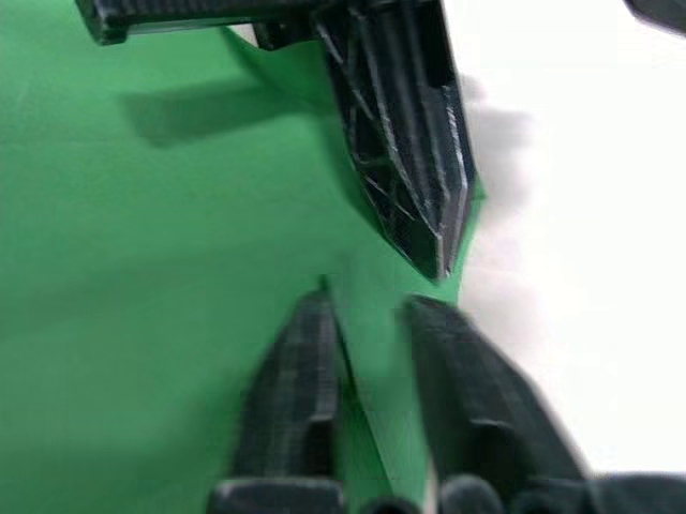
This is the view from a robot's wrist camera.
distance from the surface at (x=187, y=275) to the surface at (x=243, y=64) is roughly 7.2 cm
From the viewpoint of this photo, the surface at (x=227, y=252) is 10.9 cm away.
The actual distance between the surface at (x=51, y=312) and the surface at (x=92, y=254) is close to 1.6 cm.
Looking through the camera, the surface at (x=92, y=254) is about 10.1 cm away.
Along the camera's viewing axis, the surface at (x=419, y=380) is 8.3 cm out.
